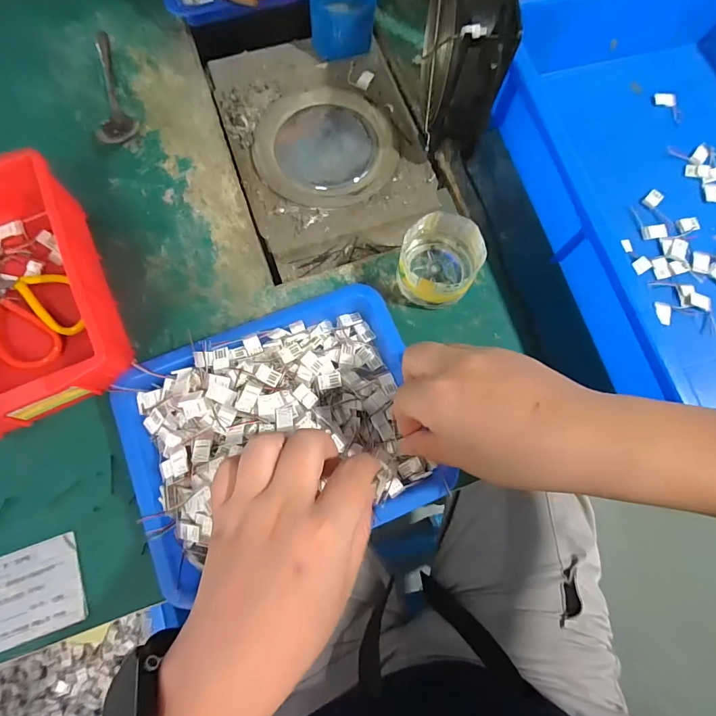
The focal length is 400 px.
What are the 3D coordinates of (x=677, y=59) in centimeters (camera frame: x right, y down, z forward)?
(32.3, -30.1, 40.3)

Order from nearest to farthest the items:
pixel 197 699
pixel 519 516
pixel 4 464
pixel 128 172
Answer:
pixel 197 699 < pixel 4 464 < pixel 128 172 < pixel 519 516

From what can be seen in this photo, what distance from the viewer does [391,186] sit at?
0.38 metres

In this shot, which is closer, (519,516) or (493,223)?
(493,223)

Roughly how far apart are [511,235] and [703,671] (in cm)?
80.2

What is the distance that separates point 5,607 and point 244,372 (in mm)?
226

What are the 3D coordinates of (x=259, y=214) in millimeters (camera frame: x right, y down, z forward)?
(-89, -131, 364)

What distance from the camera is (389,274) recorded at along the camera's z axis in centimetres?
35.2

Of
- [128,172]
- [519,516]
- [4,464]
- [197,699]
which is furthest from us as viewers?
[519,516]

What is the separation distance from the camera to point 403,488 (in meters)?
0.29

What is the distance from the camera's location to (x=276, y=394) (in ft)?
0.97

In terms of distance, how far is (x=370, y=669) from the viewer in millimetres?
380

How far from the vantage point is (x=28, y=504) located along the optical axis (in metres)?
0.29

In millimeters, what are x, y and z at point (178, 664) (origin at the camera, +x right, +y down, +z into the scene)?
(-84, 144, 189)

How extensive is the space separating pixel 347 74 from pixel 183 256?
24.6cm

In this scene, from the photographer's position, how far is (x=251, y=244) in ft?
1.17

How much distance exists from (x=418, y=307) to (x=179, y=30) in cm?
36.9

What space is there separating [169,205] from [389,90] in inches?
9.64

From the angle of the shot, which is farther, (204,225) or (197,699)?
(204,225)

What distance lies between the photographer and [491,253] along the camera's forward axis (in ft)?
1.18

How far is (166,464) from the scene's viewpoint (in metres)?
0.27

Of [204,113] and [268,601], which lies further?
[204,113]

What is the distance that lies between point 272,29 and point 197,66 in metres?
0.31
